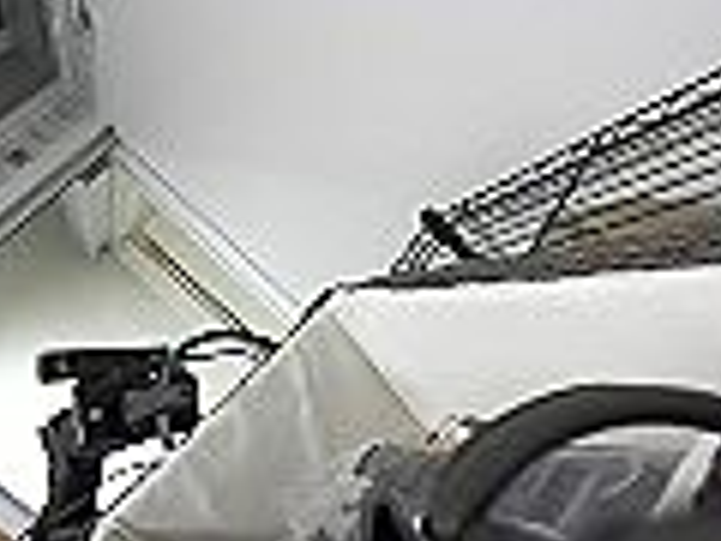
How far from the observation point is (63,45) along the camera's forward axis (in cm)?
127.5

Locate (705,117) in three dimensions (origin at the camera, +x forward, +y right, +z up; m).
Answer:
(0.542, 0.347, 0.154)

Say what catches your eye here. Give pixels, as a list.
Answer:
- white liner [519, 345]
- wire level [693, 141]

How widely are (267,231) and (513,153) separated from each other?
2.713 ft

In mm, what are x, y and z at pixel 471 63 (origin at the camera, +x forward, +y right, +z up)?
(667, 139, 261)

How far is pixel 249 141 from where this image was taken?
3.699 feet

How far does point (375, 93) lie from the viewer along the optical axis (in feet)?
2.638

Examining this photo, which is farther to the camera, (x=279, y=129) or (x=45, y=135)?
(x=45, y=135)

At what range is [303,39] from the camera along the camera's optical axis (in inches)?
31.65

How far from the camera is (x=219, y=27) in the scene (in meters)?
0.899

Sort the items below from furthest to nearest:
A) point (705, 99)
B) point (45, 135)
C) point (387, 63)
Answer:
point (45, 135)
point (387, 63)
point (705, 99)

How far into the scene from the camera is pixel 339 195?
108.0 centimetres

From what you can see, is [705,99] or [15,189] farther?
[15,189]

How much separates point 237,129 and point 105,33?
1.252ft

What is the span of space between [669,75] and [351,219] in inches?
26.54

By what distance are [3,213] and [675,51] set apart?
150.3 cm

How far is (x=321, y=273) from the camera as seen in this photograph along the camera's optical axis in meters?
1.420

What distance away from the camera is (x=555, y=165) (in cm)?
70.2
